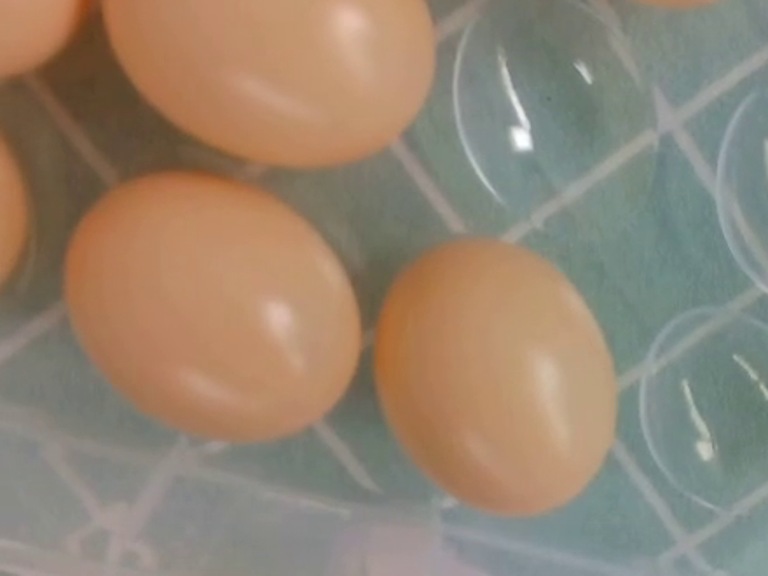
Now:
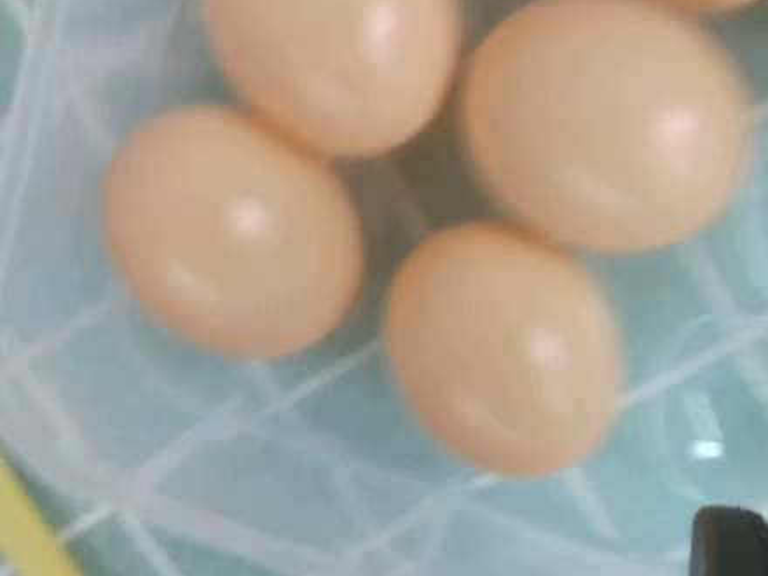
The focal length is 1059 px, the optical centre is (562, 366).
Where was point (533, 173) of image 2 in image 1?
[193, 83]
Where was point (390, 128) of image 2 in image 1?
[23, 44]
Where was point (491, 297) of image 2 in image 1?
[166, 230]
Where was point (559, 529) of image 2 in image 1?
[309, 488]
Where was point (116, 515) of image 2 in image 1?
out of view
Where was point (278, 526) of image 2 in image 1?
out of view
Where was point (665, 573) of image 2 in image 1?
[430, 521]
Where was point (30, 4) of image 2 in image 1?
out of view
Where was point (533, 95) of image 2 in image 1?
out of view
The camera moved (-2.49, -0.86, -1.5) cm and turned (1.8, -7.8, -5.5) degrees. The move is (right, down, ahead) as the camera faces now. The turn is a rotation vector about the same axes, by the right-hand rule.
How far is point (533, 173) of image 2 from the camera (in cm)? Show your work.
Same point in image 1: (193, 83)
Lens distortion: small
Without the rotation = (193, 83) rotated by (-1.8, 7.8, 5.5) degrees = (376, 102)
Parallax in x = 376 − 533 = -157 px
Pixels from centre = 376 − 562 = -186 px
Depth = (focal length × move right − pixels from centre × move ahead) / parallax = (1059 × (-2.49) − (-186) × (-1.5)) / (-157) = (-2636.91 − 279) / (-157) = -2915.91 / (-157) = 18.6 cm
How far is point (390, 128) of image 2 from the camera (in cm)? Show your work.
Same point in image 1: (23, 44)
Lens distortion: small
Without the rotation = (23, 44) rotated by (-1.8, 7.8, 5.5) degrees = (226, 56)
Parallax in x = 226 − 390 = -164 px
Pixels from centre = 226 − 562 = -336 px
Depth = (focal length × move right − pixels from centre × move ahead) / parallax = (1059 × (-2.49) − (-336) × (-1.5)) / (-164) = (-2636.91 − 504) / (-164) = -3140.91 / (-164) = 19.2 cm
